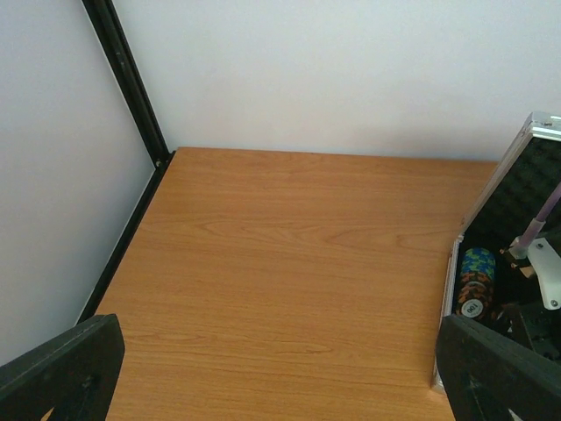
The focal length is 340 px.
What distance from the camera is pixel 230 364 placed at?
0.416m

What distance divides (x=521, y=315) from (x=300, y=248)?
28.6 cm

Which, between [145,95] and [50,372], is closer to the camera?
[50,372]

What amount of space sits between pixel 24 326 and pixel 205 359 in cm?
23.2

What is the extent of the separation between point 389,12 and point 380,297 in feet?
1.283

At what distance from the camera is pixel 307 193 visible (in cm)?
60.0

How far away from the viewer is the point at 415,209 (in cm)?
56.6

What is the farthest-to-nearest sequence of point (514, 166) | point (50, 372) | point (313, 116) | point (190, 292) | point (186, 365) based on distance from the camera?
point (313, 116), point (190, 292), point (186, 365), point (514, 166), point (50, 372)

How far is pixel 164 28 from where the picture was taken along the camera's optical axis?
0.524m

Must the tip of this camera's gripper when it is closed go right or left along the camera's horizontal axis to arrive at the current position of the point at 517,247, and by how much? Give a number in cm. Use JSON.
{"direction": "right", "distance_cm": 24.2}

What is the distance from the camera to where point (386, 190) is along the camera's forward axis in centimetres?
59.6

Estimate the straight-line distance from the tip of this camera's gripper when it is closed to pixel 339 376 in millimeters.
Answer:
353

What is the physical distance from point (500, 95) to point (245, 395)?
0.573 m

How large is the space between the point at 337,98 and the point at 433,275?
1.053 feet

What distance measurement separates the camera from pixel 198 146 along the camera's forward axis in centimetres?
70.0

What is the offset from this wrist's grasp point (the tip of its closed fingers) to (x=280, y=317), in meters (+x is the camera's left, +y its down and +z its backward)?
(-0.003, 0.105, -0.357)

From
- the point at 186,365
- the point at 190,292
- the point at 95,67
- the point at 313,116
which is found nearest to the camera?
the point at 186,365

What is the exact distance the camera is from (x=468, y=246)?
0.466 metres

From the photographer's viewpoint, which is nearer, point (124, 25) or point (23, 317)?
point (23, 317)

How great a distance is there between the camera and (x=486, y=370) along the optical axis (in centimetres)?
7.2

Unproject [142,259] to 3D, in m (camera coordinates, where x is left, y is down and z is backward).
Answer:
(0.207, 0.072, -0.524)

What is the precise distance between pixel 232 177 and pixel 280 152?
11.2cm

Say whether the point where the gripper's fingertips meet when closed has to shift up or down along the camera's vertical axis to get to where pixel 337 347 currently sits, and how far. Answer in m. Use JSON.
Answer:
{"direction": "down", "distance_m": 0.134}

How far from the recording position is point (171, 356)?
0.425 metres

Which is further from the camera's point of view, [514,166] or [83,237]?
[83,237]

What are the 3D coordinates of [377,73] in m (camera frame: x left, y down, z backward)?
(-0.157, -0.218, -0.536)

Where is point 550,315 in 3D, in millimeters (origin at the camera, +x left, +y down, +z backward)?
(-255, 96, -316)
